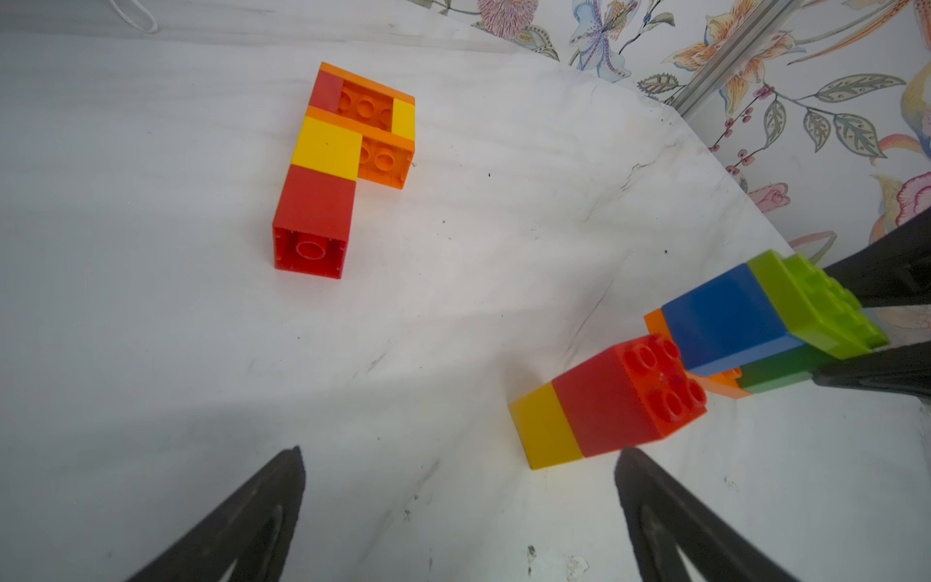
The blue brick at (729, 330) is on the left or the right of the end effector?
right
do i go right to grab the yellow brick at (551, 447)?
Yes.
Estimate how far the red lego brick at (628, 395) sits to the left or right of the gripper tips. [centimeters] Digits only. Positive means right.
6.0
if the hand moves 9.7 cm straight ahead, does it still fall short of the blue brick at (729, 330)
No.
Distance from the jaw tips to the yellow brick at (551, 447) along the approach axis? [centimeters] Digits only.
4.0
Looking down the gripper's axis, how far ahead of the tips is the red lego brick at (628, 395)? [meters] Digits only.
0.025
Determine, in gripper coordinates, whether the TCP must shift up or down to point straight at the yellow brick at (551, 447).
down
